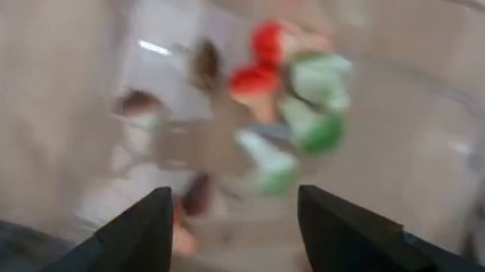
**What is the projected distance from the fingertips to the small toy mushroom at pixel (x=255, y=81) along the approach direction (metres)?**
0.096m in the pointing direction.

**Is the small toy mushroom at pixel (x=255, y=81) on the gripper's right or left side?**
It's right for the small toy mushroom at pixel (x=255, y=81).

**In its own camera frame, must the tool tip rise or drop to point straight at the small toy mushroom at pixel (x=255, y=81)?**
Up, in its own frame.

